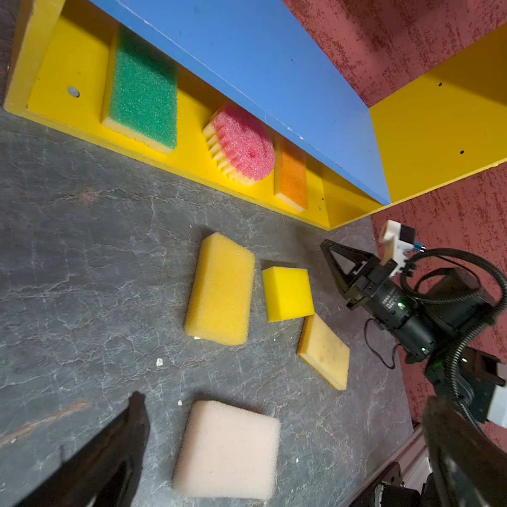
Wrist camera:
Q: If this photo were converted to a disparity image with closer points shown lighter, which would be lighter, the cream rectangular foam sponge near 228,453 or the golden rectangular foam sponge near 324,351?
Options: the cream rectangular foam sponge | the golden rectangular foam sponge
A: the cream rectangular foam sponge
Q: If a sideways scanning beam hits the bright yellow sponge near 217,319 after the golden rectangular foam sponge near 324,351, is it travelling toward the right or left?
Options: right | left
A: left
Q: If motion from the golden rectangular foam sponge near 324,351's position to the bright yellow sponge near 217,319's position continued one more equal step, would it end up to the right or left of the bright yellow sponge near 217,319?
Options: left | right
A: left
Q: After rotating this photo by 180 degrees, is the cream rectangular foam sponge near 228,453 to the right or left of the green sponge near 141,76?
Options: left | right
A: left
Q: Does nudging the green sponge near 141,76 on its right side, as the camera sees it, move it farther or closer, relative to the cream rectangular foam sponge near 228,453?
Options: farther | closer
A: farther
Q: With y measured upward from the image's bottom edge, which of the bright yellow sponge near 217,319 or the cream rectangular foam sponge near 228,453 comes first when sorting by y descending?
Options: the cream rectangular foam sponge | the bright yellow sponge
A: the bright yellow sponge
